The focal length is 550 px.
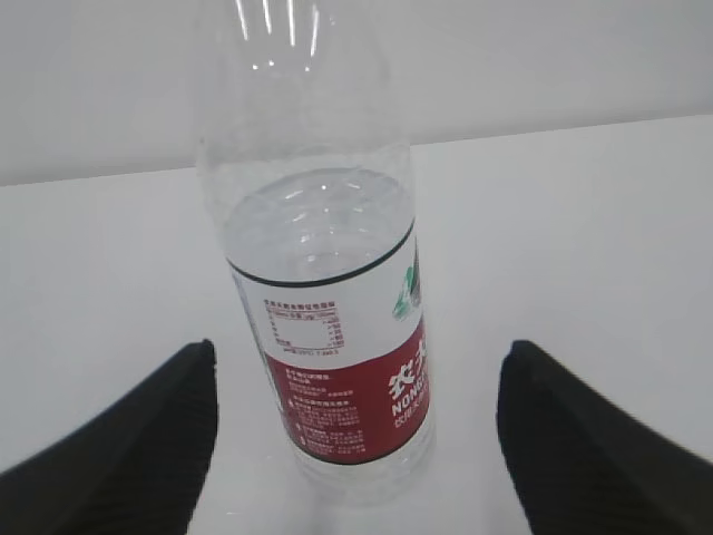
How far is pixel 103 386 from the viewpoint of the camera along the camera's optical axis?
11.88 inches

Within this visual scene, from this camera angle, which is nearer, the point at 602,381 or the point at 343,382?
the point at 343,382

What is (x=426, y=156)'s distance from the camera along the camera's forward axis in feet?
1.502

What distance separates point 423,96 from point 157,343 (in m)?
0.285

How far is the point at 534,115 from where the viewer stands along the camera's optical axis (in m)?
0.468

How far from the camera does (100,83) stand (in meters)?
0.456

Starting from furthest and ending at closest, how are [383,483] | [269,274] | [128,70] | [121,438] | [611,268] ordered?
[128,70]
[611,268]
[383,483]
[269,274]
[121,438]

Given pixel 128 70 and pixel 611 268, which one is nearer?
pixel 611 268

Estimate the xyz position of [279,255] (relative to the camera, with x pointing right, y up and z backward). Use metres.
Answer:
(-0.023, -0.002, -0.154)

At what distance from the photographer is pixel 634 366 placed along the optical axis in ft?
0.879

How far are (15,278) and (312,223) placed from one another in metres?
0.338

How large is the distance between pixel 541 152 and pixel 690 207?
0.117 meters

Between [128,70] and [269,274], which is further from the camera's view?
[128,70]

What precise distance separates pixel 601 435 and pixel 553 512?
20 millimetres

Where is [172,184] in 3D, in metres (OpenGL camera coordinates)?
(-0.162, 0.054, -0.475)

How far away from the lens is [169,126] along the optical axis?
482mm

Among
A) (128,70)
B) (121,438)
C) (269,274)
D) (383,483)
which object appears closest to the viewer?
(121,438)

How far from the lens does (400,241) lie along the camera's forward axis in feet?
0.535

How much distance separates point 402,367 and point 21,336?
273 millimetres

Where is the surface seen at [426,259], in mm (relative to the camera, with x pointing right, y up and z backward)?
(43, -8, -353)

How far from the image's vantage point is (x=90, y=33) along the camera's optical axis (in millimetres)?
430

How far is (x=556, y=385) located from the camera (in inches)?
3.65

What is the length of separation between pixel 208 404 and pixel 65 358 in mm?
260
